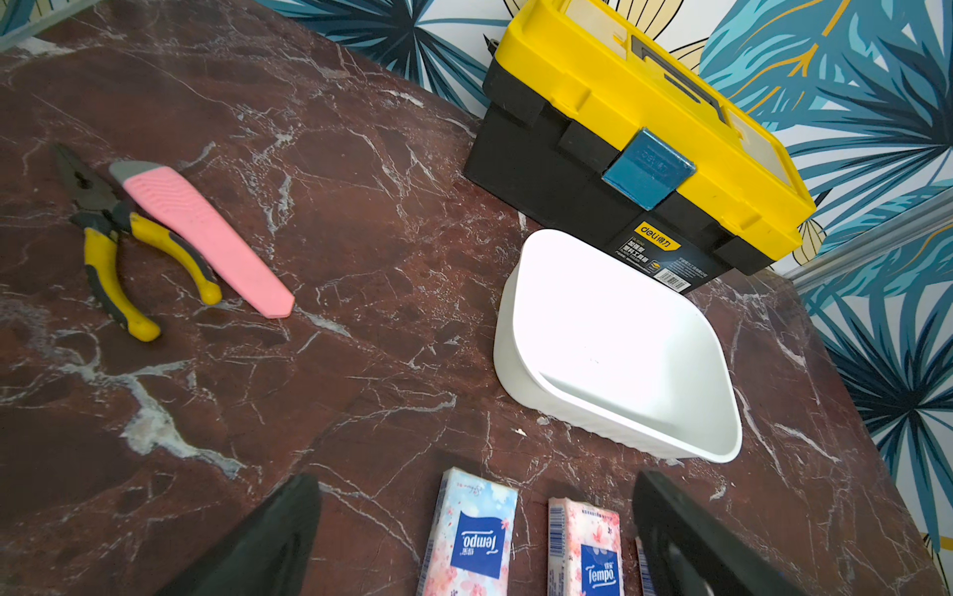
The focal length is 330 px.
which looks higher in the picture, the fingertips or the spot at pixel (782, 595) the fingertips
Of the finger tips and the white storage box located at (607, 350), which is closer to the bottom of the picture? the finger tips
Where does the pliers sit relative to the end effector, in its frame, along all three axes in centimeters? 24.9 left, 3.1 up and 15.9 forward
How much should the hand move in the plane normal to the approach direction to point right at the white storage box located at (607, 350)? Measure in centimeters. 14.6 right and 13.1 down
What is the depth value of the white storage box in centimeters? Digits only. 37.3
